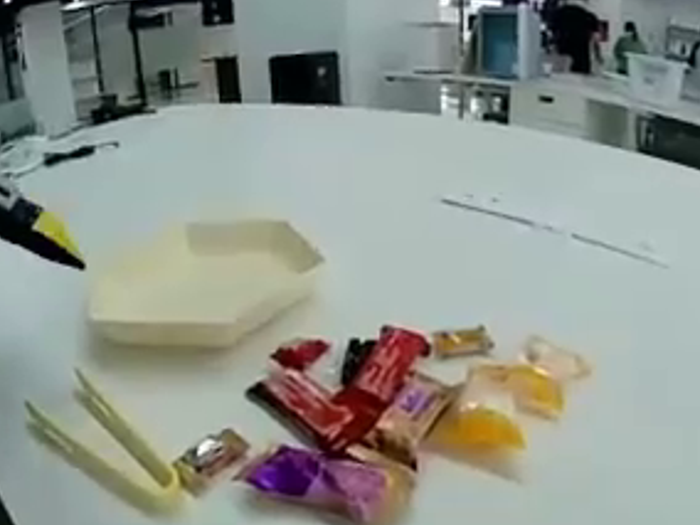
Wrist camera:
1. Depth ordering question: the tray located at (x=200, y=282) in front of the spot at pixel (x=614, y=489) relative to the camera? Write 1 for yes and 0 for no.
0
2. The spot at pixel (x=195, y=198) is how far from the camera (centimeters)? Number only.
73.9
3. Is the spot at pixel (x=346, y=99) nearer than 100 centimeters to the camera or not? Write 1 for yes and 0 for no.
0
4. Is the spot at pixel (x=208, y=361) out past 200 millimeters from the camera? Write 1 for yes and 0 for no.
1
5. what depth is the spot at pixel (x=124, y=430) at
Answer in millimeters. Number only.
289
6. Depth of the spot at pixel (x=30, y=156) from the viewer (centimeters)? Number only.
130.6
